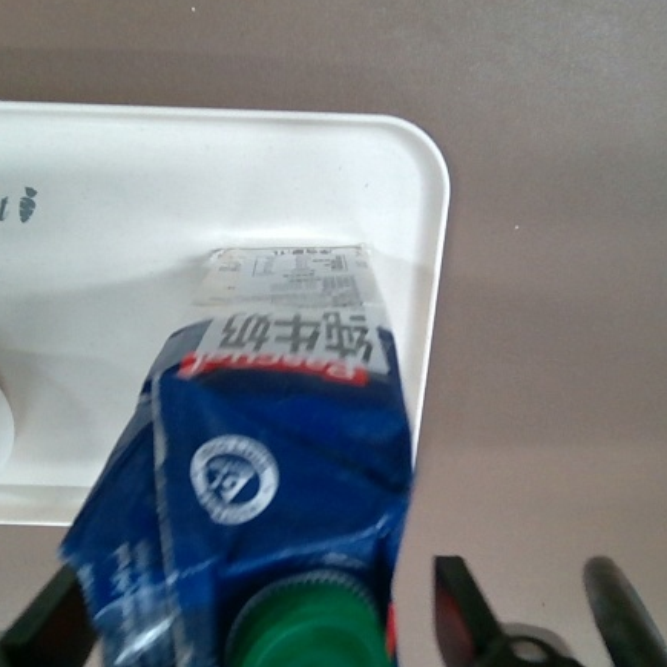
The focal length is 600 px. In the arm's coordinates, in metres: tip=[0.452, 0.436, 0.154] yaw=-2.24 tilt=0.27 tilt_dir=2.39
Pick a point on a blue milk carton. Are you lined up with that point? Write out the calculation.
Blue milk carton: at (270, 459)
Going straight down, the gripper lands at: (285, 358)
Error right in the picture ≈ 0.005 m, after correcting for the viewing angle (in raw pixels, the point is left of the landing spot)
Error up in the picture ≈ 0.052 m, after correcting for the viewing angle (in raw pixels, the point is below the landing spot)
Picture right, in the arm's axes = (cos(yaw), sin(yaw)) = (cos(-2.24), sin(-2.24)) = (-0.620, -0.784)
Picture up, in the arm's axes = (-sin(yaw), cos(yaw)) = (0.784, -0.620)
Move = error right × picture right + error up × picture up = 0.005 × (-0.620, -0.784) + 0.052 × (0.784, -0.620) = (0.038, -0.036) m
Goal = tip + move = (0.452, 0.436) + (0.038, -0.036) = (0.490, 0.400) m
Length of the move = √(0.038² + (-0.036)²) = 0.052 m
Lined up (within 0.02 m)? 0.052 ≥ 0.02, so no
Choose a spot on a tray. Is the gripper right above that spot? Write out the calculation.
Tray: at (117, 259)
Going straight down, the gripper lands at: (285, 358)
Error right in the picture ≈ -0.078 m
Error up in the picture ≈ 0.054 m
Picture right, in the arm's axes = (cos(yaw), sin(yaw)) = (cos(-2.24), sin(-2.24)) = (-0.620, -0.784)
Picture up, in the arm's axes = (-sin(yaw), cos(yaw)) = (0.784, -0.620)
Move = error right × picture right + error up × picture up = -0.078 × (-0.620, -0.784) + 0.054 × (0.784, -0.620) = (0.091, 0.028) m
Goal = tip + move = (0.452, 0.436) + (0.091, 0.028) = (0.543, 0.464) m
Length of the move = √(0.091² + 0.028²) = 0.095 m
Lined up (within 0.02 m)? 0.095 ≥ 0.02, so no
